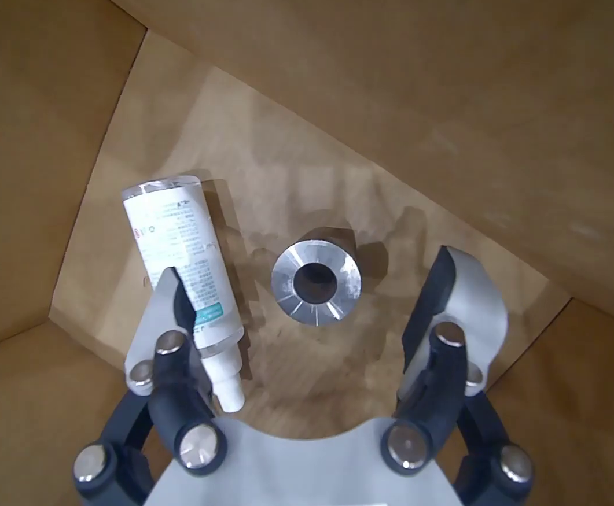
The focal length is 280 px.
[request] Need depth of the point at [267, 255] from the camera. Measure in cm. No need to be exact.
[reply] roughly 17cm
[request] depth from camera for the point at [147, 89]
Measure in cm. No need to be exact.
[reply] roughly 16cm
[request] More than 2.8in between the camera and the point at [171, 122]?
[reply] yes
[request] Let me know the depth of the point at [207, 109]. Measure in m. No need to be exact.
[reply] roughly 0.16m
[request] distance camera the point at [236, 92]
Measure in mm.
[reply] roughly 154mm
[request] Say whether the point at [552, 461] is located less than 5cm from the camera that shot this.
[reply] no
